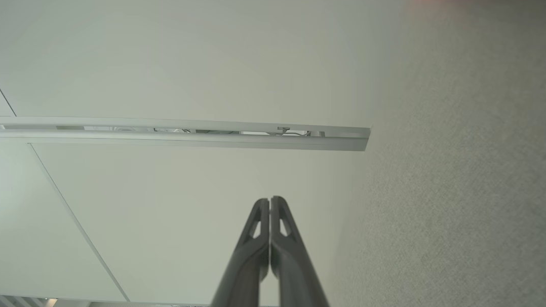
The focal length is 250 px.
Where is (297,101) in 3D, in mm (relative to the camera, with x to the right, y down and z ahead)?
(60, -131, 652)

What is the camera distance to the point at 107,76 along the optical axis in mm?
623

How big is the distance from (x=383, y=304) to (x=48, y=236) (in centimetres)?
119.0

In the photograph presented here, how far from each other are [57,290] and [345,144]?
1453 mm

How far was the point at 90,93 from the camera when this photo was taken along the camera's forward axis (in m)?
0.643

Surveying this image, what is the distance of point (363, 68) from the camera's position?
0.612 meters

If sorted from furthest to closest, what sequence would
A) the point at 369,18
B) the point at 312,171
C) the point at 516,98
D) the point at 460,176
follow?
1. the point at 312,171
2. the point at 369,18
3. the point at 460,176
4. the point at 516,98

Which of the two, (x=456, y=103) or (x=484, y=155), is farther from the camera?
(x=456, y=103)

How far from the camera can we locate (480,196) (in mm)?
161

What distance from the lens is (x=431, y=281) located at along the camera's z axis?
0.198 m

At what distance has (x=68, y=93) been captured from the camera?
0.644 metres

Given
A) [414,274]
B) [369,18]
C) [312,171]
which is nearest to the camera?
[414,274]

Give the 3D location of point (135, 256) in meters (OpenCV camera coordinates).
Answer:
(-0.548, 0.410, 0.942)

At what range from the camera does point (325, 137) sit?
70.3cm

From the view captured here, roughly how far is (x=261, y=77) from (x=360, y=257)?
455mm

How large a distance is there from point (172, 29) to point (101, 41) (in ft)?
0.566

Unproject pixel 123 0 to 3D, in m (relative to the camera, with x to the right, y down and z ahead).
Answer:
(-0.313, -0.320, 0.545)

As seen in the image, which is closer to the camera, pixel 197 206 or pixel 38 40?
pixel 38 40

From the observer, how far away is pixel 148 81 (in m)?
0.628

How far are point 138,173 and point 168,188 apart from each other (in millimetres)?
101

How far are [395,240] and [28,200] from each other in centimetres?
113.5

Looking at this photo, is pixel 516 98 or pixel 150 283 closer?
pixel 516 98

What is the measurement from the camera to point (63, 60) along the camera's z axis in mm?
602
